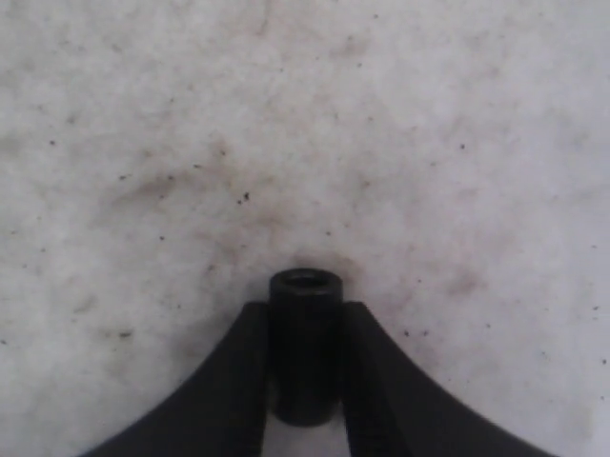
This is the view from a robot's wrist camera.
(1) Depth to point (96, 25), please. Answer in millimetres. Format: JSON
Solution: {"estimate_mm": 100}
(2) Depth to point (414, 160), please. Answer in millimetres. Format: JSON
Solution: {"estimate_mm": 120}
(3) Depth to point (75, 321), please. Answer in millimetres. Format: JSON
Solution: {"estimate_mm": 111}
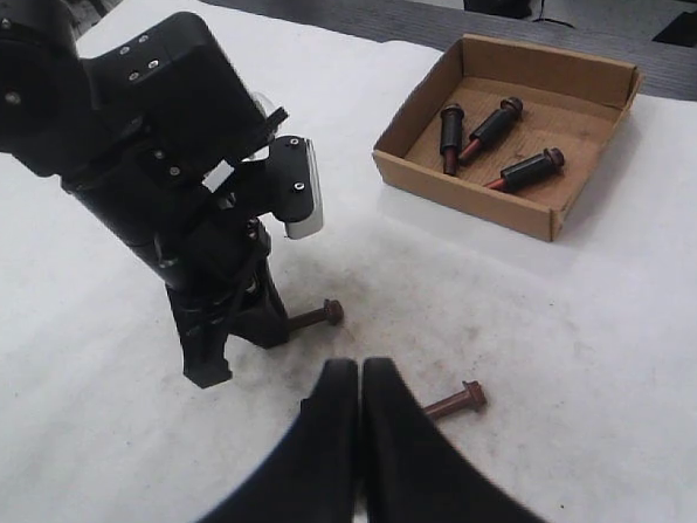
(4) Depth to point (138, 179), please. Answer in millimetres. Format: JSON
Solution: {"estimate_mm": 282}
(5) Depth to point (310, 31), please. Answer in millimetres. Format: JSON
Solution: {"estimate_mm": 642}
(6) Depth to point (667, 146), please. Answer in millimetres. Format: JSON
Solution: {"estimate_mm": 439}
